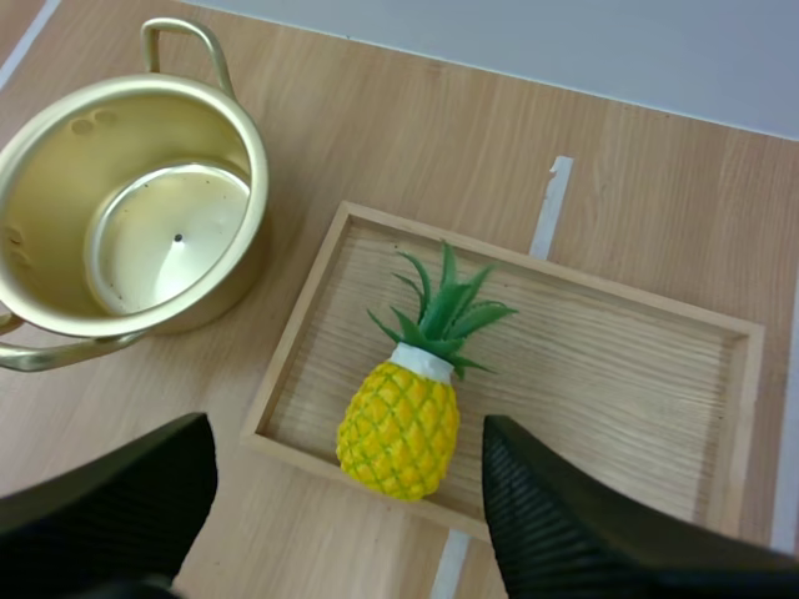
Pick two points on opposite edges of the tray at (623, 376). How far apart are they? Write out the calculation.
Physical span ≈ 26.1 cm
Edges: (285, 331), (746, 471)
Apparent span = sqrt((746 - 285)^2 + (471 - 331)^2) = 482 px
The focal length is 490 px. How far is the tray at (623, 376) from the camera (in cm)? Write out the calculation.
Depth = focal length * physical span / apparent span = 490 * 26.1 / 482 = 26.5 cm
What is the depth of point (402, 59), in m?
0.374
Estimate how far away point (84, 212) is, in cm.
32.4
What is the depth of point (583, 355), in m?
0.287
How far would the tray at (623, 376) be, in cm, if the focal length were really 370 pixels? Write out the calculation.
Depth = focal length * physical span / apparent span = 370 * 26.1 / 482 = 20.0 cm
